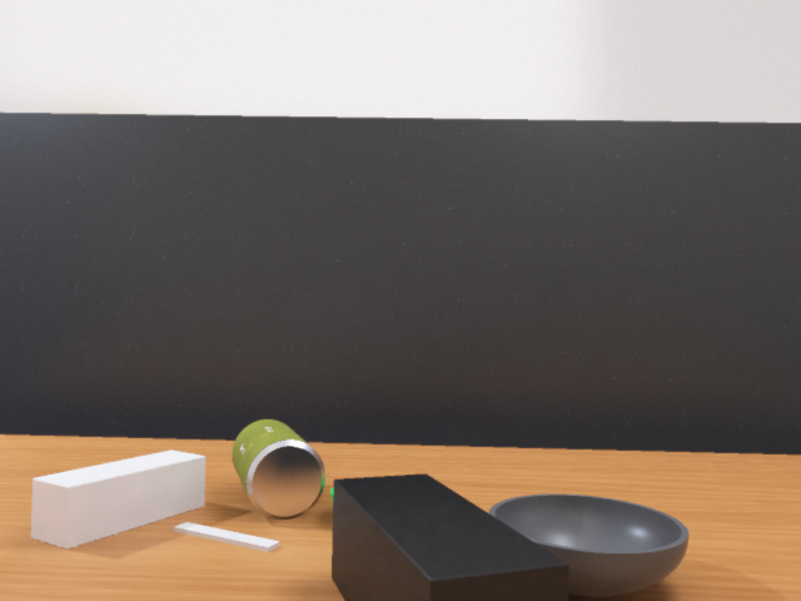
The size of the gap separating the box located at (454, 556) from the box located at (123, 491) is 188 mm.
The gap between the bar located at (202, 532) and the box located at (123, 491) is 29 mm.
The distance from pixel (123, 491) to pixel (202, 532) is 70 mm.
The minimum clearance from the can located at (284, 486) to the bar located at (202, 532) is 35 mm.
